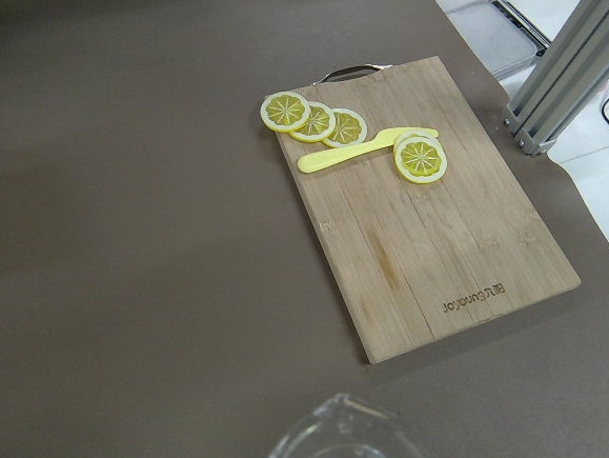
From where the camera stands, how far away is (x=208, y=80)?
0.604 meters

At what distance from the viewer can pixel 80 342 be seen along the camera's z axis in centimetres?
45.4

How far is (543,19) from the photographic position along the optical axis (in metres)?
0.854

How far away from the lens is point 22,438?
0.416 meters

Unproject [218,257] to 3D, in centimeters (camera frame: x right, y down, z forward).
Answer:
(-8.9, 2.9, 50.1)

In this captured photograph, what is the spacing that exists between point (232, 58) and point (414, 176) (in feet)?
0.926

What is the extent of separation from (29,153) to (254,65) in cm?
28.3

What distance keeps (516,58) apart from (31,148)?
0.700 meters

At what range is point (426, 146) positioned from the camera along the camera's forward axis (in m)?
0.549

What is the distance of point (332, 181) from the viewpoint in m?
0.532

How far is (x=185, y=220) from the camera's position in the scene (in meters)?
0.517

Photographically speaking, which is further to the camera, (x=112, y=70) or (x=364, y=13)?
(x=364, y=13)

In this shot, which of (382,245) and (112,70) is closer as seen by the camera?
(382,245)

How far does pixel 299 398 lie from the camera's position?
448mm

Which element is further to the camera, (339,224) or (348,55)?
(348,55)

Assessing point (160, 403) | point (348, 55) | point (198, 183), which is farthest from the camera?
point (348, 55)

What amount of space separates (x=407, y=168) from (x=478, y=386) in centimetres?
23.3

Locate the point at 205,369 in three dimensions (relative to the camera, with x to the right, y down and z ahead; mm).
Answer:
(-91, 129, 452)

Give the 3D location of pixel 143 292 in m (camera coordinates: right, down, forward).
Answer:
(-0.158, 0.062, 0.480)

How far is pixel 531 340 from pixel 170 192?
404 millimetres

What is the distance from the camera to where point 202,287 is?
0.486 metres

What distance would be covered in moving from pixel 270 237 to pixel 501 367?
0.860ft

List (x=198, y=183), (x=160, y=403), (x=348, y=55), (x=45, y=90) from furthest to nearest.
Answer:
(x=348, y=55) > (x=45, y=90) > (x=198, y=183) > (x=160, y=403)
